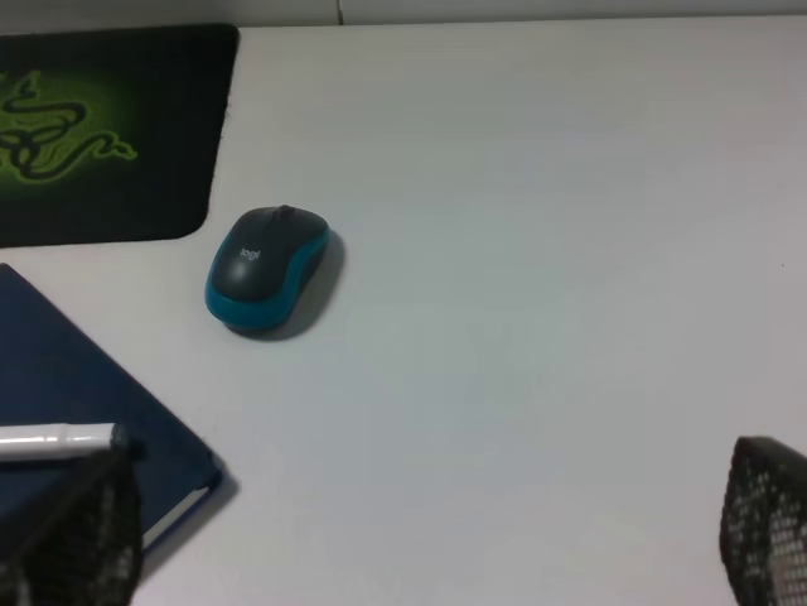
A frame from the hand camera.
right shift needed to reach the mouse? No.
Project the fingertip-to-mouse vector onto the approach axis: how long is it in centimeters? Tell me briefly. Approximately 30.8 cm.
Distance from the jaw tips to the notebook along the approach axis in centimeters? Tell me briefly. 26.4 cm in the pointing direction.
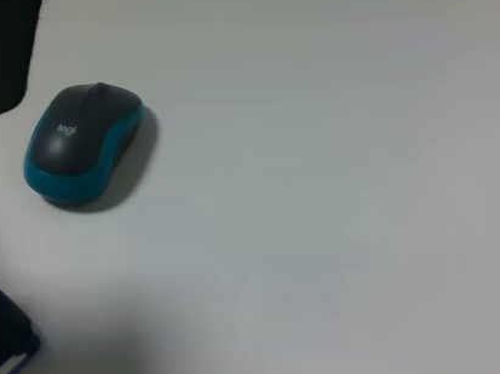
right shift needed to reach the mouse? No.
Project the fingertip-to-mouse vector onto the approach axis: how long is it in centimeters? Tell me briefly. Approximately 30.8 cm.
